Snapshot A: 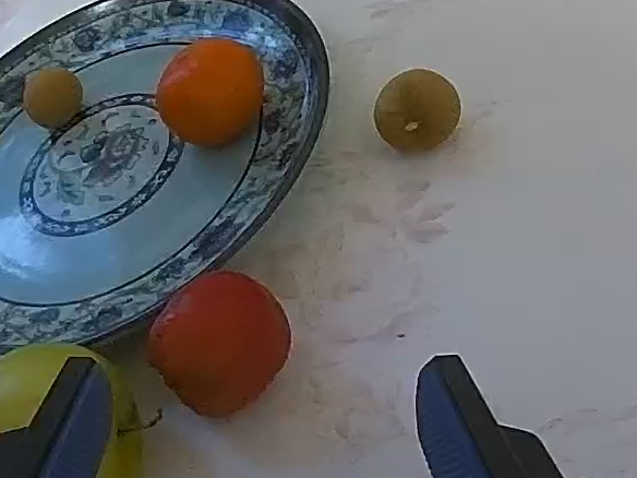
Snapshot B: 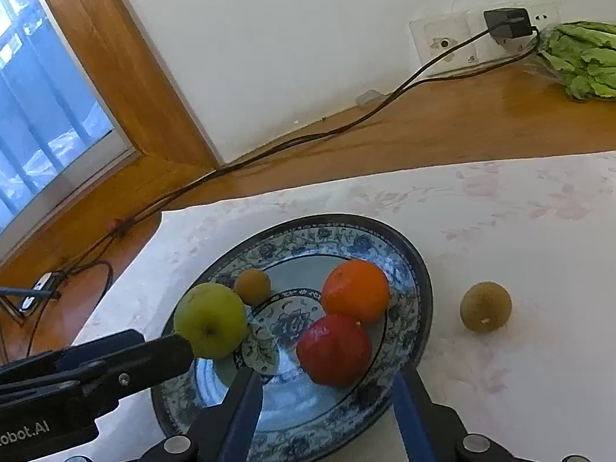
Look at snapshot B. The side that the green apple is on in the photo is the left.
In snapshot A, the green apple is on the left.
